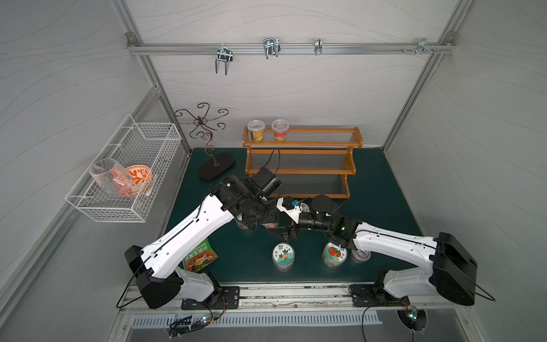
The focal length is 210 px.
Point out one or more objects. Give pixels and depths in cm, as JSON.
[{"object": "small clear yellow seed container", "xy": [256, 128], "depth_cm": 82.4}, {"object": "small clear red seed container", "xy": [280, 127], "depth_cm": 83.5}, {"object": "black metal jewelry stand", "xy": [208, 170], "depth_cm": 113.0}, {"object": "jar with carrot lid", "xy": [283, 253], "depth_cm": 77.4}]
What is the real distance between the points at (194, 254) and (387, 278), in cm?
68.9
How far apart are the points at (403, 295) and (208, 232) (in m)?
0.58
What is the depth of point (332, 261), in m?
0.76
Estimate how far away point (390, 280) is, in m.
0.62
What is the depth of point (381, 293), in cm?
65.9
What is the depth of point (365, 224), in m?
0.58
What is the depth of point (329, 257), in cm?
76.8
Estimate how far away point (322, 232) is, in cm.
60.8
